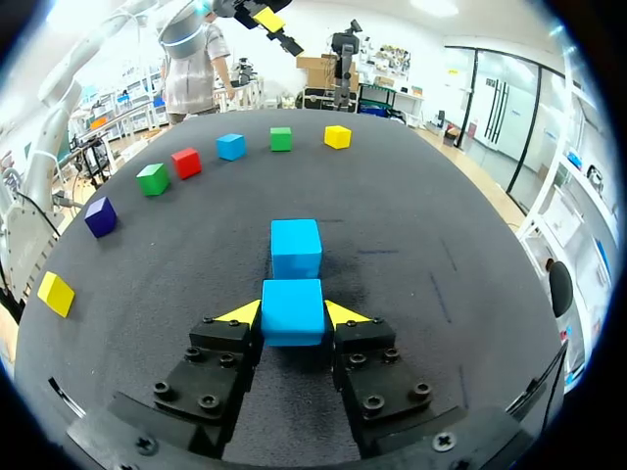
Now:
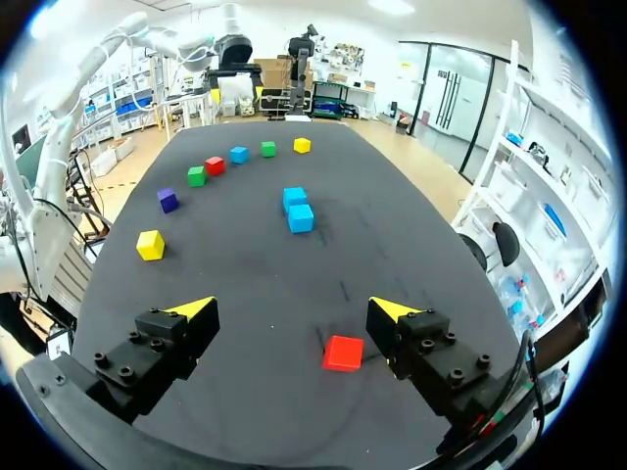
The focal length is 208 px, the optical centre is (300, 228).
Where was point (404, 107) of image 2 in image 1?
[451, 116]
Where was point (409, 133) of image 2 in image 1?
[457, 145]
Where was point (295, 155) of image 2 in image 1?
[325, 151]
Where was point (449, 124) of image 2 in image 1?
[497, 138]
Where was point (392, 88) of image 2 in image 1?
[439, 96]
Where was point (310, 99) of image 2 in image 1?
[355, 101]
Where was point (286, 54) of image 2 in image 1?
[330, 52]
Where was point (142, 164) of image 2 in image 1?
hidden
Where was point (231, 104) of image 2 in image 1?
[273, 102]
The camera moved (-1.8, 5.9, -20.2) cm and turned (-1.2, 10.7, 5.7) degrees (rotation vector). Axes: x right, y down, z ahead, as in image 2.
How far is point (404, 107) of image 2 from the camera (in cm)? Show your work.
Match in image 1: (451, 116)
Lens distortion: too large to triangulate
Estimated depth: about 367.7 cm
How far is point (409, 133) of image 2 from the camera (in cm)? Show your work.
Match in image 1: (457, 145)
Lens distortion: too large to triangulate
Estimated depth: about 368.1 cm
